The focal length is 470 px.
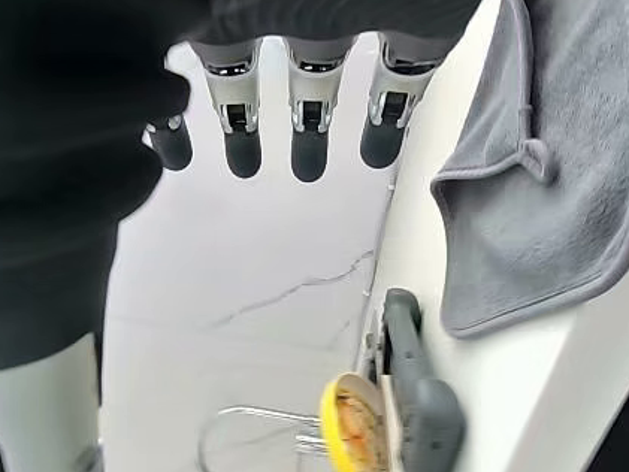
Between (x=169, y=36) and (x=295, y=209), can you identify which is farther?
(x=295, y=209)

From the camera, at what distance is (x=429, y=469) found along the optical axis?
0.323 meters

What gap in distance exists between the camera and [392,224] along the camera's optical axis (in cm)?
68.9

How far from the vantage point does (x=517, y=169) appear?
0.868 ft

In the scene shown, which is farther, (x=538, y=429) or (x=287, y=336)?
(x=287, y=336)

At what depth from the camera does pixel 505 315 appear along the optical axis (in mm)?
253

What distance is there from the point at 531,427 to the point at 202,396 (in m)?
0.859

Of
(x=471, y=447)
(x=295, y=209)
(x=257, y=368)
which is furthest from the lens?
(x=257, y=368)

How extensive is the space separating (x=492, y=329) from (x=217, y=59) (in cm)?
21.3

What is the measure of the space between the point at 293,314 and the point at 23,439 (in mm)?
813

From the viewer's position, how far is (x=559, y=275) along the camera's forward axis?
0.213 m

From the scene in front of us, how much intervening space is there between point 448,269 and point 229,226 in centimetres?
50.6

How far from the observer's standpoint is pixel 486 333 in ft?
0.912

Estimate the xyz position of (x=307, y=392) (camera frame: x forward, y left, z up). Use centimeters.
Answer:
(95.1, 1.7, -31.4)

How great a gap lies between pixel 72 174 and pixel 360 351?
2.767 ft

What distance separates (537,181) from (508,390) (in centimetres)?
10.6

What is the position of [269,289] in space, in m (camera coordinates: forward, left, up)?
(0.839, 0.081, -0.096)

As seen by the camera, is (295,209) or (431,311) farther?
(295,209)

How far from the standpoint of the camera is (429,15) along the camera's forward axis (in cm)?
8.1

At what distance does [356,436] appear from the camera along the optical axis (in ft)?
1.785

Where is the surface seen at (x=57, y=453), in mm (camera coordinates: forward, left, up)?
(64, 37, -31)

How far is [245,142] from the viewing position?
0.169 metres

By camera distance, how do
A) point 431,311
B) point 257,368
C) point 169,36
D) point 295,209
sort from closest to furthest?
1. point 169,36
2. point 431,311
3. point 295,209
4. point 257,368
